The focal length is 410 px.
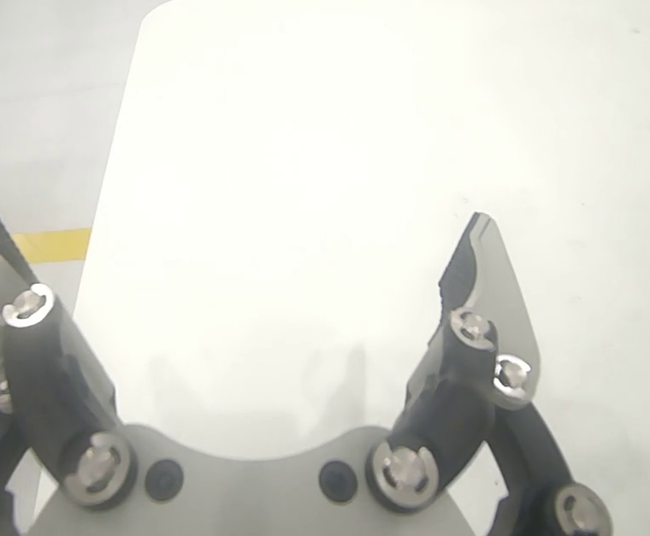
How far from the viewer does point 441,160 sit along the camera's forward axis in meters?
0.343

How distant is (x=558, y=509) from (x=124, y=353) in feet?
0.889

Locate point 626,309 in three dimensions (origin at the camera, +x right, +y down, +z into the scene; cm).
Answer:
(19.0, 2.5, 29.1)

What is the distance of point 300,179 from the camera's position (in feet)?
1.115

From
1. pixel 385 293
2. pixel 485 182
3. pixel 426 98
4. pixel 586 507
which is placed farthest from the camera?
pixel 426 98

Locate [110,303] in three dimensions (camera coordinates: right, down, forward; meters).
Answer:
(-0.161, 0.029, 0.297)

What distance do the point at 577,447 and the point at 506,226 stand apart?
141mm

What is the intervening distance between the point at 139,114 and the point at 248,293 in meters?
0.231

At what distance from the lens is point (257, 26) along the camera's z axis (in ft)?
1.412

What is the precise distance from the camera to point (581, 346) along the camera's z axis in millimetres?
282

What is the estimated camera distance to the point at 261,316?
0.292 meters

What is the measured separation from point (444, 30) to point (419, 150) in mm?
167

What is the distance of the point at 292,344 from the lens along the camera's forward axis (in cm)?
28.4

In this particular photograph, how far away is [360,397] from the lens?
27.0 cm

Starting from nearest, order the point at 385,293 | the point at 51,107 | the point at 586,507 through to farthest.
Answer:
the point at 586,507 → the point at 385,293 → the point at 51,107

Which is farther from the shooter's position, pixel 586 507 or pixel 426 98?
pixel 426 98

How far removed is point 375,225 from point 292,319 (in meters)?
0.095

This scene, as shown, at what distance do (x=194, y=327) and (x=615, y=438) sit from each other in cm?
25.7

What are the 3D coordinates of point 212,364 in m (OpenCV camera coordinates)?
(-0.075, 0.065, 0.278)

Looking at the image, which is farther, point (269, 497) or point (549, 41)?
point (549, 41)

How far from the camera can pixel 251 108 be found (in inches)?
14.81

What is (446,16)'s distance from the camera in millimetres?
422
